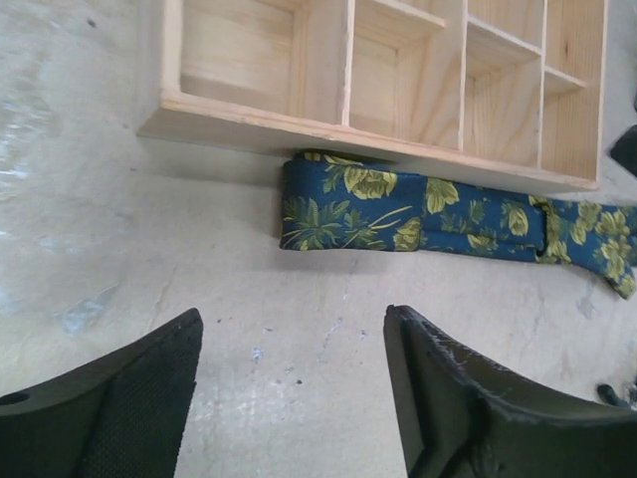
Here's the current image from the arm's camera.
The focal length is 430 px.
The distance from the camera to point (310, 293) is 9.6 in.
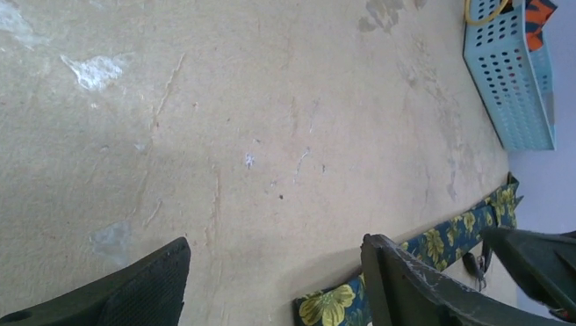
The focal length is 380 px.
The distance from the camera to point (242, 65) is 8.6 in.
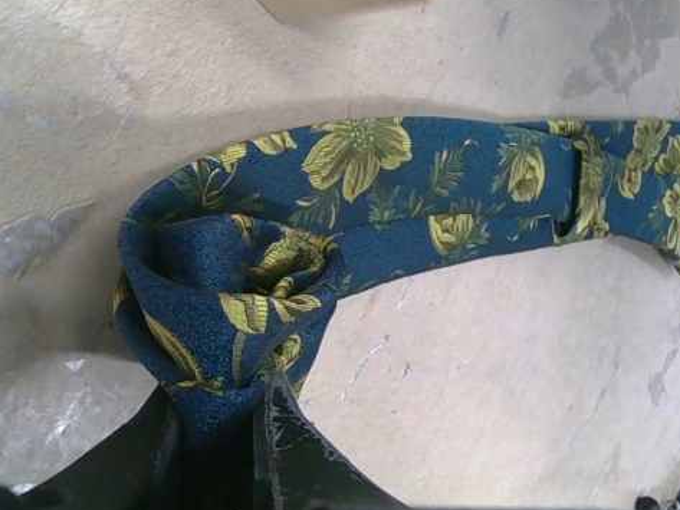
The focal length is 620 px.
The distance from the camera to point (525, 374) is 12.3 in.
